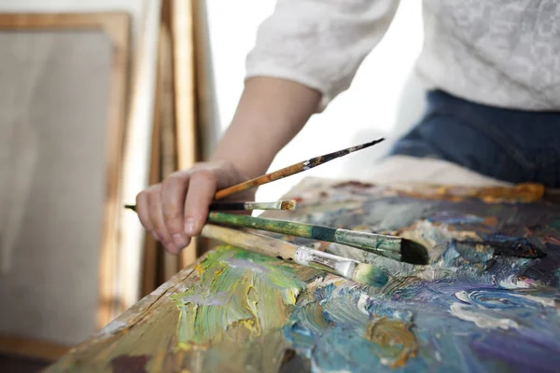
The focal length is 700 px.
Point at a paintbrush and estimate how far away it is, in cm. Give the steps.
Pixel: (331, 236)
Edge pixels: (208, 214), (427, 253)
Size in the image = √((427 - 208)² + (253 - 214)²) = 222 px
Actual size ≈ 21.0 cm
Distance from the camera = focal length · actual size / size in the image = 700 · 21.0 / 222 = 66.2 cm
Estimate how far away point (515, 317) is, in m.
0.606
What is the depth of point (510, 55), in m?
0.947
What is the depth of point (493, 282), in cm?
67.0
